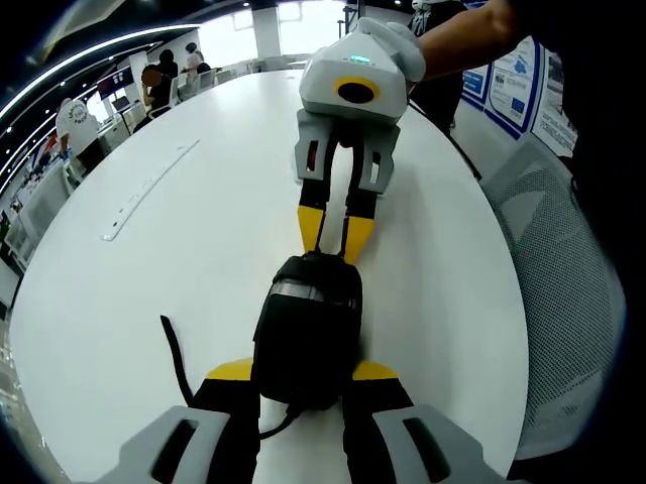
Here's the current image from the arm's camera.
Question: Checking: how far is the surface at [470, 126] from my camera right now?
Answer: 152.8 centimetres.

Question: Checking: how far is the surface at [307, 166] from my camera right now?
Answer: 16.4 centimetres.

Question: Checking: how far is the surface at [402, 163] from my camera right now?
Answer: 29.8 centimetres.

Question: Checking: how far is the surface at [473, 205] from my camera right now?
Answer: 24.7 centimetres.

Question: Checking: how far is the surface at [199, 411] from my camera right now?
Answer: 5.3 centimetres.

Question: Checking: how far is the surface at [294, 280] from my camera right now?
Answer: 8.7 centimetres.

